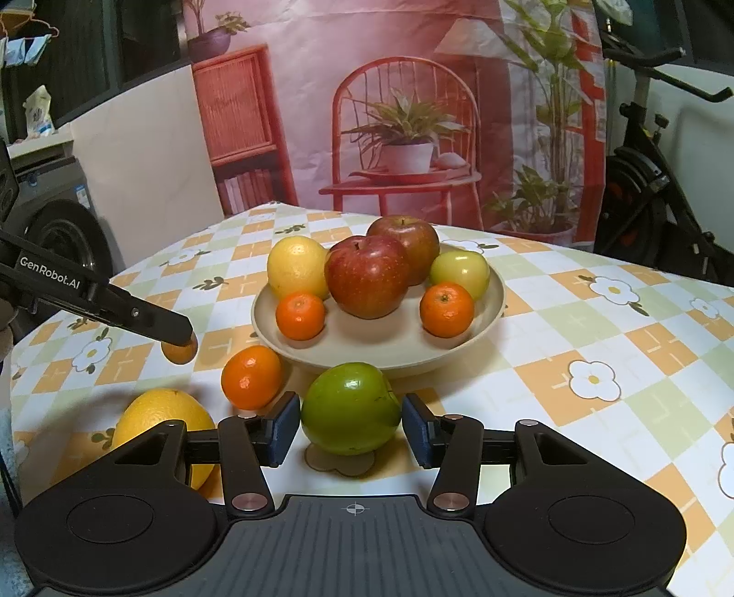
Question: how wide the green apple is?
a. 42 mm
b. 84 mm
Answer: a. 42 mm

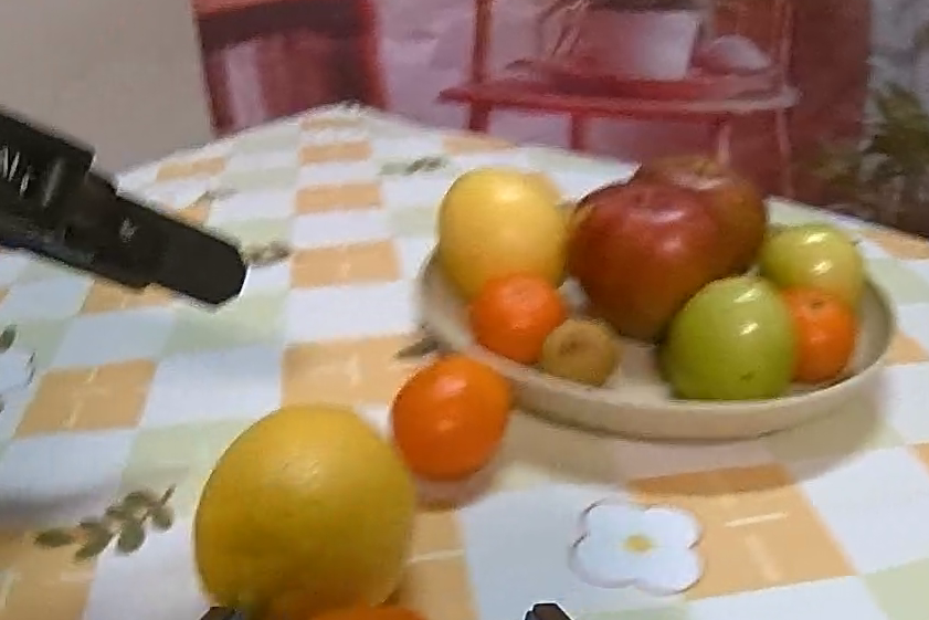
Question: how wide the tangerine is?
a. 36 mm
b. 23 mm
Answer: a. 36 mm

